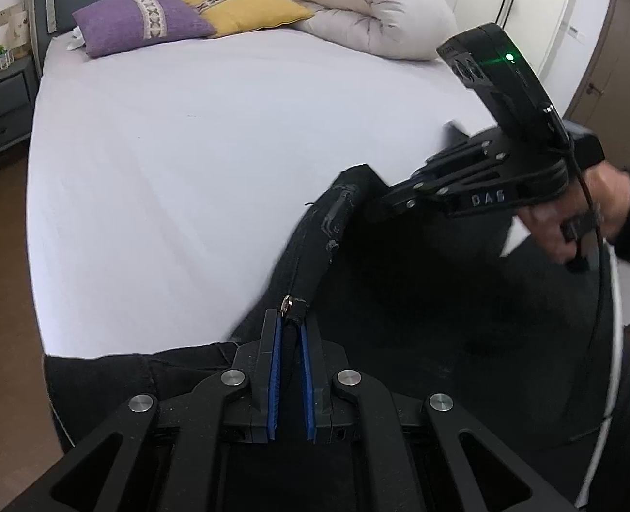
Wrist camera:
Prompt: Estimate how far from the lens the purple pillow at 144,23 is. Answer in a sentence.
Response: The camera is 0.633 meters from the purple pillow at 144,23.

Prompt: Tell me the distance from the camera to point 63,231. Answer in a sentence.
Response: I'd say 0.262 meters.

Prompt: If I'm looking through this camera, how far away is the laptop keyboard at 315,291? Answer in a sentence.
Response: I can't answer that: there isn't a laptop keyboard in the photo.

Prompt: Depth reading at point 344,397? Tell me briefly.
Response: 0.074 meters.

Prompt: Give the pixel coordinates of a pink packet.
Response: I'd need a view that shows the pink packet, and this one doesn't.

